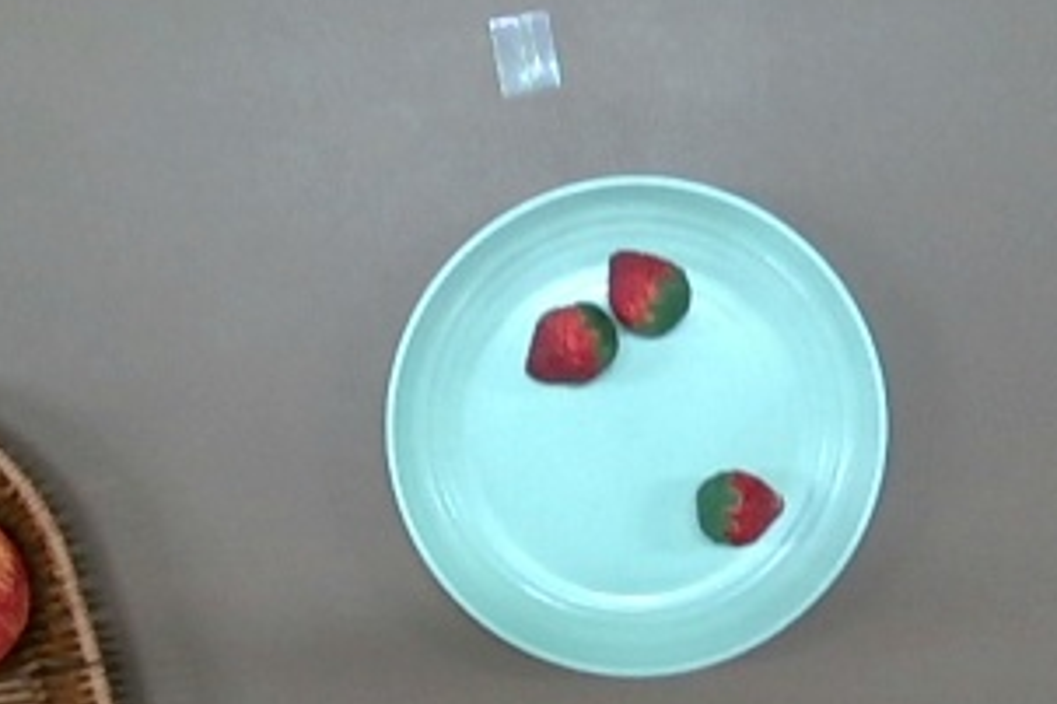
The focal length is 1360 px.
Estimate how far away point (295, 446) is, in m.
0.565
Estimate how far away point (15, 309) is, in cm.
56.0
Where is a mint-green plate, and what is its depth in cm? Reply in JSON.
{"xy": [540, 492], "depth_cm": 55.7}
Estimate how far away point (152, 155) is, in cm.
54.9
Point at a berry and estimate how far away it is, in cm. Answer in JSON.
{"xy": [736, 506], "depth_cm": 53.0}
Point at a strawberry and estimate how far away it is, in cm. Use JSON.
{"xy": [572, 348], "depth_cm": 53.2}
